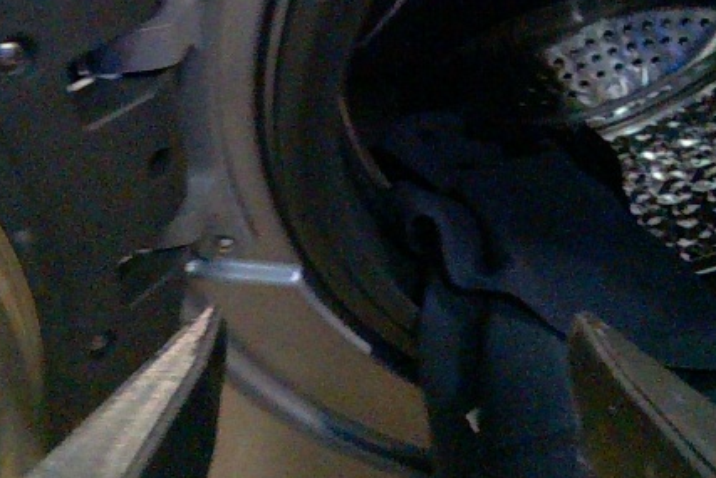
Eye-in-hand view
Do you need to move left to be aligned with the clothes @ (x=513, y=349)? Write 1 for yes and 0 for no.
0
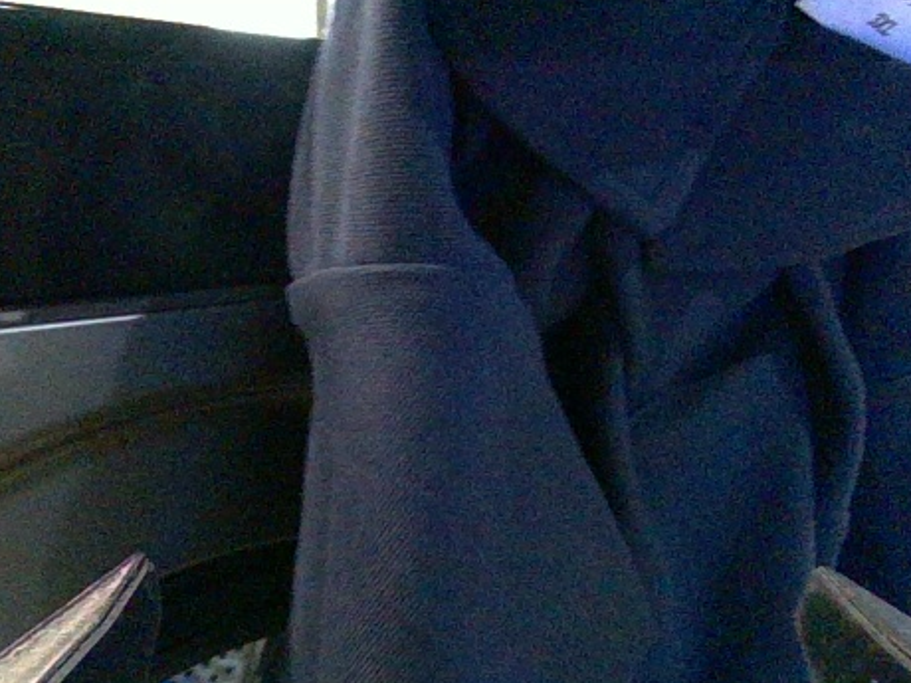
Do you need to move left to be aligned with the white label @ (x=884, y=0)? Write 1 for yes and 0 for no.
0
